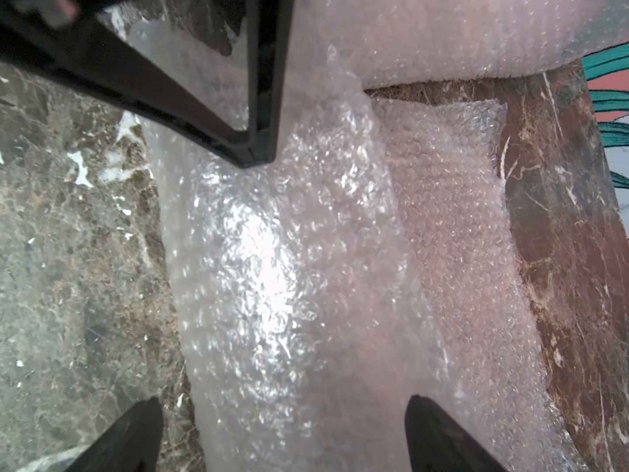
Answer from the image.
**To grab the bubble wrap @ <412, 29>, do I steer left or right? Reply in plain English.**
Relative to the end effector, the bubble wrap @ <412, 29> falls on the right.

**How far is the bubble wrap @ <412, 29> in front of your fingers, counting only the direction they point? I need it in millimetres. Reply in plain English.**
Along the tool axis, the bubble wrap @ <412, 29> sits beyond the tool tip by 137 millimeters.

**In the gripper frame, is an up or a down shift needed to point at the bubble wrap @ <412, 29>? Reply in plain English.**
For pointing at the bubble wrap @ <412, 29>, the required vertical shift in the gripper's frame is up.

